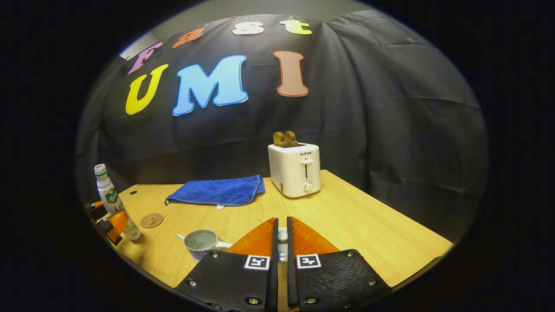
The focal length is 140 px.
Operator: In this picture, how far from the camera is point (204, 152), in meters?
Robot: 0.568
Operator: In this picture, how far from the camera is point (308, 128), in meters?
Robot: 0.653
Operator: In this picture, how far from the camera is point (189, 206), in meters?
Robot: 0.377
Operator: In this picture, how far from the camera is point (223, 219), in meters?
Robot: 0.317
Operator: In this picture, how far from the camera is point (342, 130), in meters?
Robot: 0.623
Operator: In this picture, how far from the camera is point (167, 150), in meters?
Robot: 0.520
